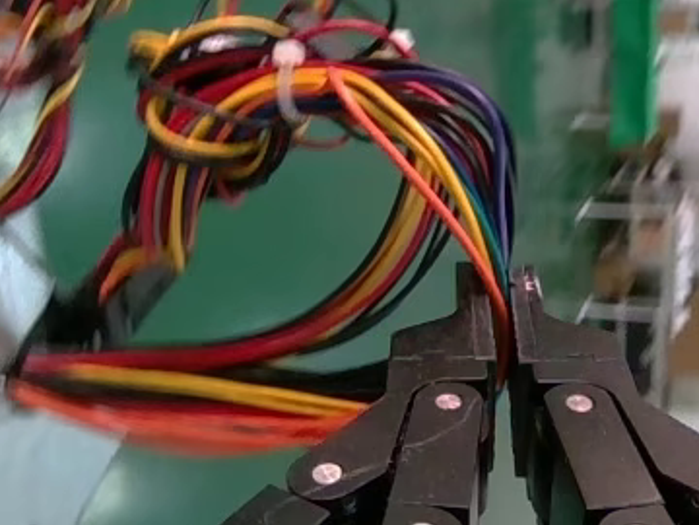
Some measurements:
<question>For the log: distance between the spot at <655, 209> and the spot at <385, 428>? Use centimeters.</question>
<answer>Roughly 414.4 centimeters in a straight line.</answer>
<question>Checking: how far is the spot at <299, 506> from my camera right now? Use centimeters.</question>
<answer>9.7 centimeters.</answer>
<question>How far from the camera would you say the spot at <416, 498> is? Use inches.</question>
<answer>It's roughly 3.7 inches from the lens.</answer>
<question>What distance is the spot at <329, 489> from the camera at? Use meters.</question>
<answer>0.100 meters from the camera.</answer>
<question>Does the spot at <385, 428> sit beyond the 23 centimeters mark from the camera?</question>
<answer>no</answer>
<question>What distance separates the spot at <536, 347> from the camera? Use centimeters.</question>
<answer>That's 13.1 centimeters.</answer>
